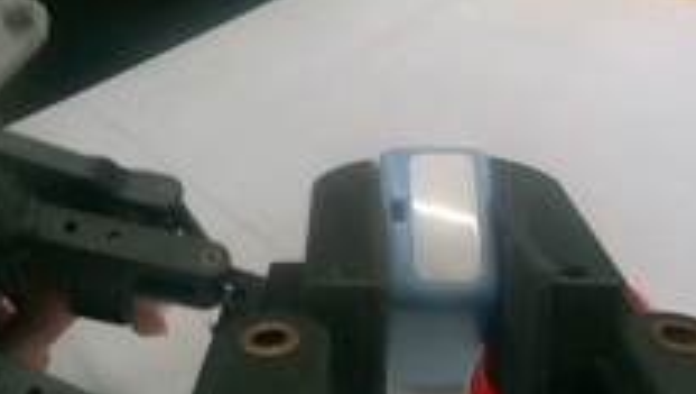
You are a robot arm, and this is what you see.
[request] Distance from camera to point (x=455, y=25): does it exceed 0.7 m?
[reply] nope
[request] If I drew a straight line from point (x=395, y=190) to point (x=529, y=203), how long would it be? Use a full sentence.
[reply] The 3D distance between point (x=395, y=190) and point (x=529, y=203) comes to 0.017 m.
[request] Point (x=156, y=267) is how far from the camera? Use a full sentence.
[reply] Along the camera's viewing axis, point (x=156, y=267) is 0.174 m out.
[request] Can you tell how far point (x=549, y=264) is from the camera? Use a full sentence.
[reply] Along the camera's viewing axis, point (x=549, y=264) is 0.075 m out.
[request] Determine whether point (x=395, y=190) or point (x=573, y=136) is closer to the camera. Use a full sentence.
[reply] Between point (x=395, y=190) and point (x=573, y=136), the one that comes first in depth is point (x=395, y=190).
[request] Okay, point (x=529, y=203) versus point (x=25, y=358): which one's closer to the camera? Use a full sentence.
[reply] Between point (x=25, y=358) and point (x=529, y=203), the nearer to the camera turns out to be point (x=529, y=203).
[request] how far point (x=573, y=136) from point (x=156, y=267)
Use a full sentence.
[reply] The actual distance between point (x=573, y=136) and point (x=156, y=267) is close to 0.234 m.
